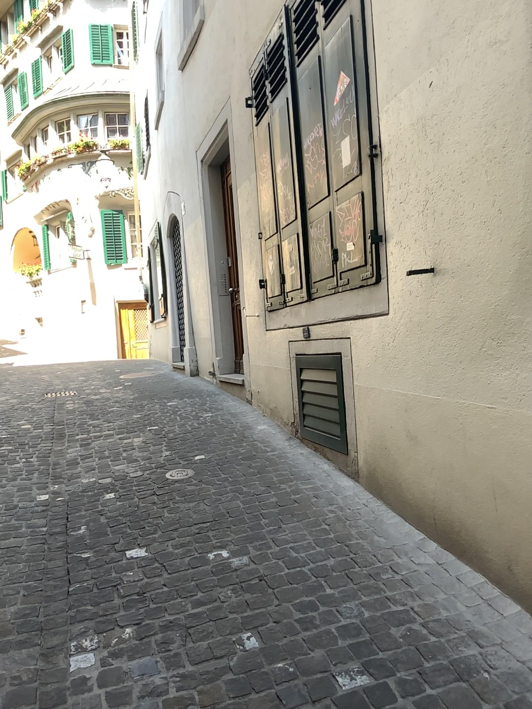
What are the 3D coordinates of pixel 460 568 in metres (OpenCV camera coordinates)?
(0.82, 0.91, 2.51)

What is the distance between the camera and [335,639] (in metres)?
2.10

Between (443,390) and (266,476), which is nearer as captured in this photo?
(443,390)

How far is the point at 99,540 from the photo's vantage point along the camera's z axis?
302cm

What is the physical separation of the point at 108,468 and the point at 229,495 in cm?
111

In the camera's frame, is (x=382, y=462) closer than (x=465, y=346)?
No

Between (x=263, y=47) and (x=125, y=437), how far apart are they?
132 inches

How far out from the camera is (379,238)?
9.91ft

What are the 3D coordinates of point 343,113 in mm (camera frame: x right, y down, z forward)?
(428, -1338, 3312)

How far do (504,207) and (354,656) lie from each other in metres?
1.63

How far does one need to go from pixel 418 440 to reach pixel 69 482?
7.66 ft

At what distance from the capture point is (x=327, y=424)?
156 inches

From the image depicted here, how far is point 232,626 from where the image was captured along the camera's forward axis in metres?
2.22

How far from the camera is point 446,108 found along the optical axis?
2.35 meters

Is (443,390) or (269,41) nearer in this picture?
(443,390)

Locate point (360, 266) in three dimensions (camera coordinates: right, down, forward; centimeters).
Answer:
(51, -48, 327)

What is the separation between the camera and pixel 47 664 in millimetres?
2080

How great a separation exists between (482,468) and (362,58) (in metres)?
2.14

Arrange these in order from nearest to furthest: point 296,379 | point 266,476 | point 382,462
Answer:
point 382,462
point 266,476
point 296,379

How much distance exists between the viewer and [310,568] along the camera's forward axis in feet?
8.49

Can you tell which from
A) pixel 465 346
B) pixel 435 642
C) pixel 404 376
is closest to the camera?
pixel 435 642

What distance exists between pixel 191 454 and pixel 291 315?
1.27 m

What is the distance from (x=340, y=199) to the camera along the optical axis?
3434 mm
